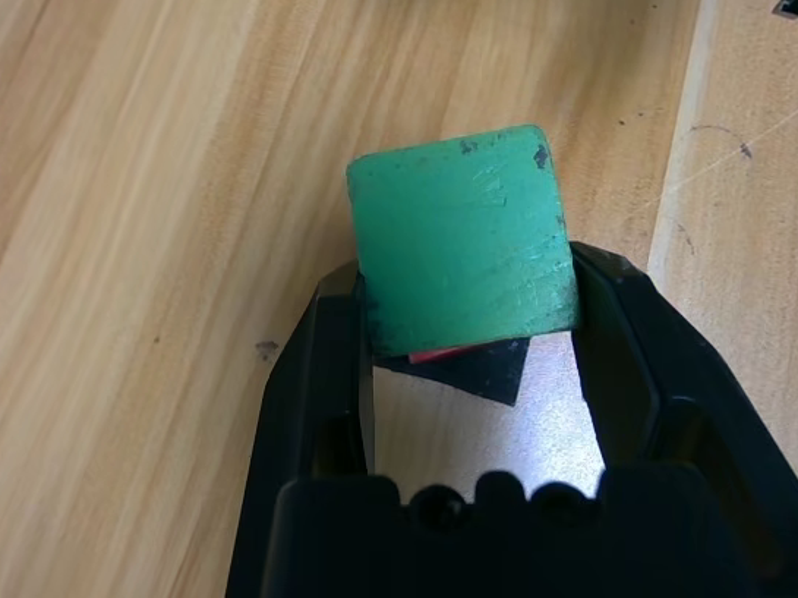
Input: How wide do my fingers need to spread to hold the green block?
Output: Close to 1.6 inches.
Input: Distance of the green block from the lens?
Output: Estimated at 4.6 inches.
